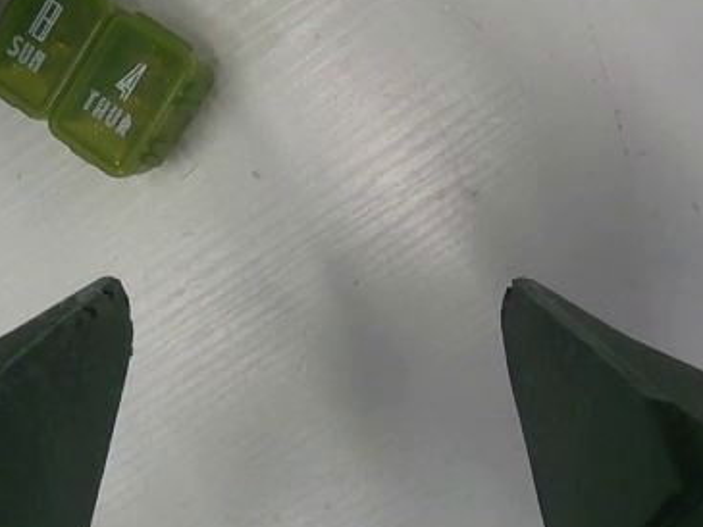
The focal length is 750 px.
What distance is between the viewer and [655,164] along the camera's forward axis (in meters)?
0.20

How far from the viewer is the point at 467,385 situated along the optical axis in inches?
8.17

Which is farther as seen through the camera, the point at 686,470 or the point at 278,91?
the point at 278,91

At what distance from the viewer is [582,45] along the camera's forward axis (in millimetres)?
197

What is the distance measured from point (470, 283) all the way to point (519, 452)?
0.05m

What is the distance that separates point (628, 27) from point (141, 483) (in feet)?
0.62

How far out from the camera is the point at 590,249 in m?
0.20

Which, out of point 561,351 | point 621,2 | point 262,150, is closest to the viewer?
point 561,351

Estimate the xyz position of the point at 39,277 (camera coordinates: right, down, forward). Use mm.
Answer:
(-97, 4, 230)

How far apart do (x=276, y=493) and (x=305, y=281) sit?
0.06 m

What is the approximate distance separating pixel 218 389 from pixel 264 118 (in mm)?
80

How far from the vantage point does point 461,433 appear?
8.21 inches

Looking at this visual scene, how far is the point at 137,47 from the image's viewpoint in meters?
0.19

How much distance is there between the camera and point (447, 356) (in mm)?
208

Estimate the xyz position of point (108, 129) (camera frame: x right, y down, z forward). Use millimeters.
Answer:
(-65, -36, 197)

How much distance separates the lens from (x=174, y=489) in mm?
225

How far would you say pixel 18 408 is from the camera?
9.6 cm

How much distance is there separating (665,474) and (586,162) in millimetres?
127

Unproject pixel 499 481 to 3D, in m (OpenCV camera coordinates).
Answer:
(0.040, 0.058, 0.207)

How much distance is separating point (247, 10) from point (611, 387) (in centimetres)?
15.9

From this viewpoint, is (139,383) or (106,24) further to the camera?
(139,383)

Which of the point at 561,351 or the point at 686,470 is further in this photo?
the point at 561,351

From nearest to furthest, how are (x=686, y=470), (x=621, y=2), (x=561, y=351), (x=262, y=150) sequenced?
1. (x=686, y=470)
2. (x=561, y=351)
3. (x=621, y=2)
4. (x=262, y=150)
